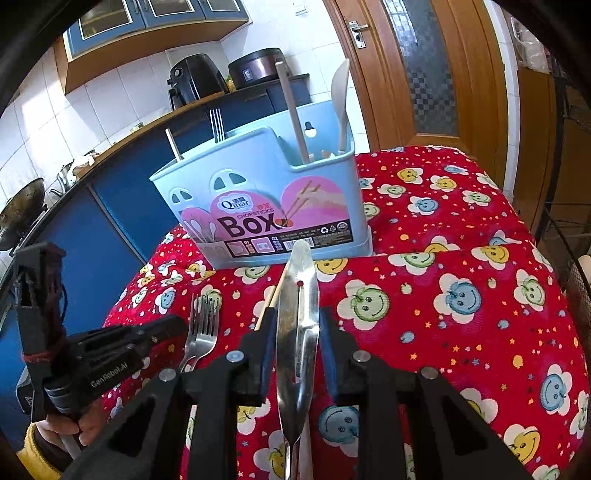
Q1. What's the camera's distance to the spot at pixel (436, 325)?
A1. 12.9 cm

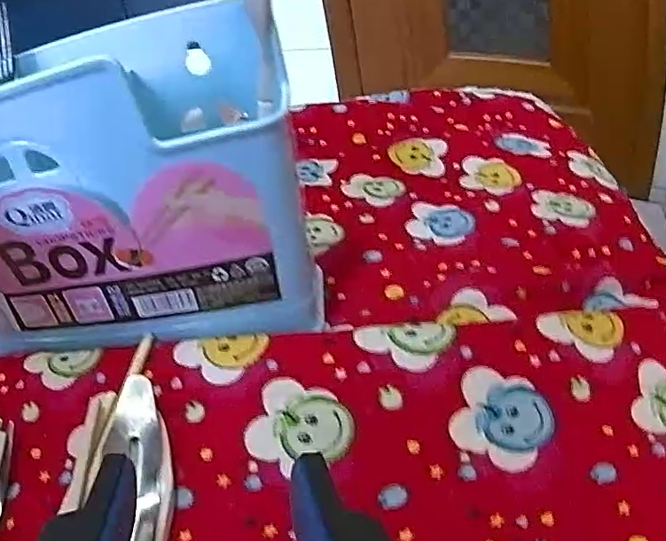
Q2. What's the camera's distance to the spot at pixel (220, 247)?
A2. 20.6 cm

